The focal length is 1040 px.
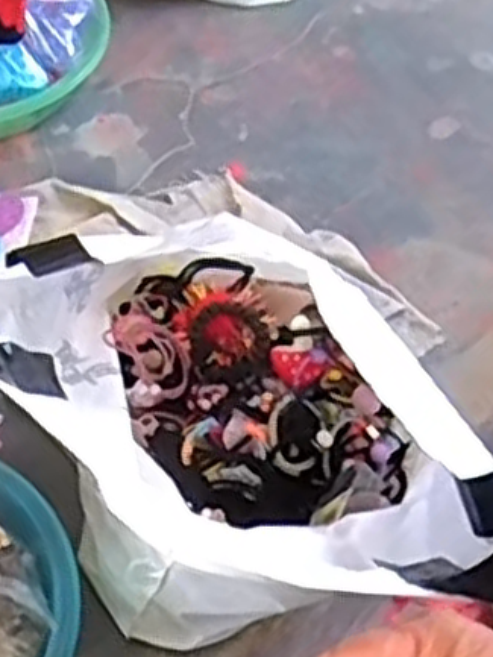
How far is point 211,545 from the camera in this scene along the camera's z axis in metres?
0.556

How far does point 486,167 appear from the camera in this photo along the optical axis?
959mm

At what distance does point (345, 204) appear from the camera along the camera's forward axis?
0.920 m

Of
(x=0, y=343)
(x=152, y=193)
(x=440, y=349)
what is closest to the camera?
(x=0, y=343)

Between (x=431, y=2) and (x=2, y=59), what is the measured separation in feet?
1.529

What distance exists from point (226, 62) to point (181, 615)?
58.4cm

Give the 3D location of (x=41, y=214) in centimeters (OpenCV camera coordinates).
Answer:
(-17.8, -9.9, 89.0)

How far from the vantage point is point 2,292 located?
0.585 m

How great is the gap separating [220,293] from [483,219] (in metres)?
0.302

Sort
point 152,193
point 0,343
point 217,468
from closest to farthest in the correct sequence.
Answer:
point 0,343
point 217,468
point 152,193

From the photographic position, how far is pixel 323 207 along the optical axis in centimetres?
91.8

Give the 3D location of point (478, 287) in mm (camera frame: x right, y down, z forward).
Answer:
(189, -34, 863)

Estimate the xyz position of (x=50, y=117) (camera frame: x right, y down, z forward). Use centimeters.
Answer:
(-18.6, -20.1, 97.3)

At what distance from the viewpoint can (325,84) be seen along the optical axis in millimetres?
1009

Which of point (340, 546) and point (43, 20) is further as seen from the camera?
point (43, 20)

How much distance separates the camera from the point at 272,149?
37.71 inches

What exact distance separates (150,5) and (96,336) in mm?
547

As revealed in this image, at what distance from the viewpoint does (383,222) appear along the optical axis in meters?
0.905

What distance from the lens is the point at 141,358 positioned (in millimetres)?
692

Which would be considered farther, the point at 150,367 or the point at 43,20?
the point at 43,20

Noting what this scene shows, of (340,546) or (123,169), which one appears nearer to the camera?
(340,546)

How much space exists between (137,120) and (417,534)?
527 mm

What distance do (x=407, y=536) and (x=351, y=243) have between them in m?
0.335
